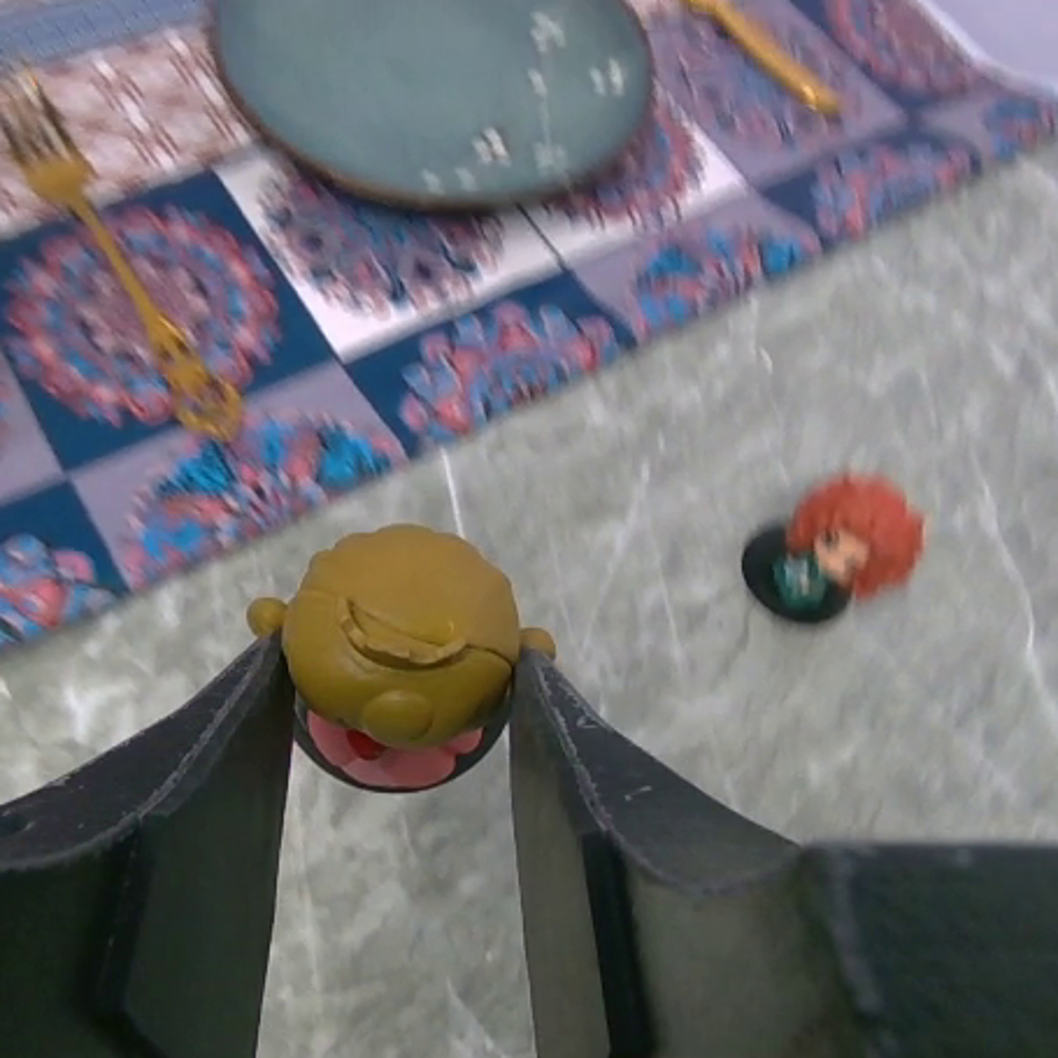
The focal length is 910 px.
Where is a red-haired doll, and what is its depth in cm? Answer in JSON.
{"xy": [852, 538], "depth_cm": 31.7}
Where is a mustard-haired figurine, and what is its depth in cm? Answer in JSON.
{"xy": [403, 638], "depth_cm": 12.7}
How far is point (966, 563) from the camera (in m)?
0.377
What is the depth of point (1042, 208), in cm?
47.3
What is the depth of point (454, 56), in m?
0.449
